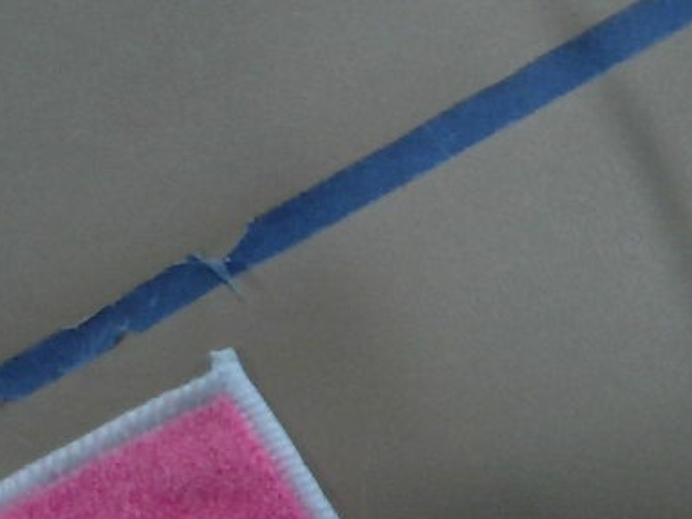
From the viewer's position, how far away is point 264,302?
0.656 feet

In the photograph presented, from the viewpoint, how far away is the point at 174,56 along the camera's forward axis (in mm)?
188

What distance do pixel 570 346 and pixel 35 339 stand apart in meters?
0.129

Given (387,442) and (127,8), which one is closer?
(127,8)

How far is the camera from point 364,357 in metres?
0.203

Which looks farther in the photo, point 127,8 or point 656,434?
point 656,434

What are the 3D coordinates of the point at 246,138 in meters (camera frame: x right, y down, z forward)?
(-0.023, -0.028, 0.192)

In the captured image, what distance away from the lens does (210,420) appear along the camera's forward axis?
0.674ft

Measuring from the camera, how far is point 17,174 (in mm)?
193

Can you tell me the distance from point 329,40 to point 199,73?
31 millimetres

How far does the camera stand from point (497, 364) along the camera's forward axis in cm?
20.4

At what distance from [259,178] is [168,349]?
48 millimetres

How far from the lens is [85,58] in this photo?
0.188 meters

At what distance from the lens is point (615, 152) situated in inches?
7.63

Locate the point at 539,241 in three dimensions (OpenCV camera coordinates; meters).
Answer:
(0.045, -0.004, 0.198)

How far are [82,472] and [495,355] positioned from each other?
10.6cm

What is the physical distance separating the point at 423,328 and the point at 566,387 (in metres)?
0.037

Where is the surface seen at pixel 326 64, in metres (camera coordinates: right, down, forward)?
(-0.005, -0.045, 0.189)

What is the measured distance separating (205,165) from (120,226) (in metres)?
0.025

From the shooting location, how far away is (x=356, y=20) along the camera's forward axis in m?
0.187
